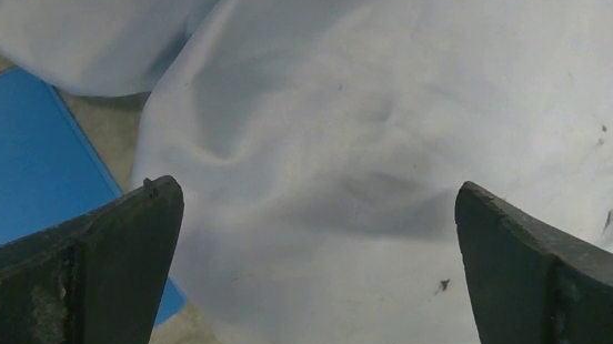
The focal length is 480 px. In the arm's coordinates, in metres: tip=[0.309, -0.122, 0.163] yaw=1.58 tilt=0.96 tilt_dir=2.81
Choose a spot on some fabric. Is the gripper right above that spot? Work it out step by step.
Fabric: pixel (401, 28)
Where the gripper would land: (286, 178)
Gap right in the image ≈ 0.026 m
Gap up in the image ≈ 0.051 m
Image right, in the arm's axes = (cos(yaw), sin(yaw)) = (cos(1.58), sin(1.58)) = (-0.009, 1.000)
Image up, in the arm's axes = (-sin(yaw), cos(yaw)) = (-1.000, -0.009)
Move = gap right · image right + gap up · image up = 0.026 · (-0.009, 1.000) + 0.051 · (-1.000, -0.009) = (-0.051, 0.026) m
New position = tip + move = (0.309, -0.122) + (-0.051, 0.026) = (0.258, -0.096) m
Distance to move = √((-0.051)² + 0.026²) = 0.057 m
Lined up (within 0.02 m)? 0.057 ≥ 0.02, so no
